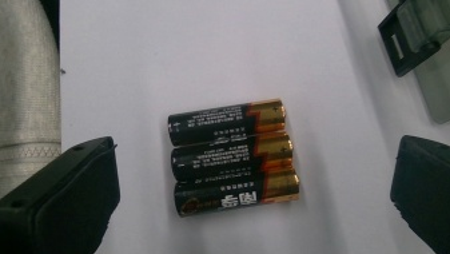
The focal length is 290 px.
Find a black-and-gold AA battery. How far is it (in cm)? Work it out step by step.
Position in the image: (238, 120)
Edges: (168, 131), (285, 113)
Apparent span = √((285 - 168)² + (131 - 113)²) = 118 px
True span ≈ 4.9 cm
Distance = focal length · true span / apparent span = 290 · 4.9 / 118 = 12.0 cm
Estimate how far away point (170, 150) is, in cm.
13.1
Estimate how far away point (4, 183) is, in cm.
16.2
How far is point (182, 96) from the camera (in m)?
0.14
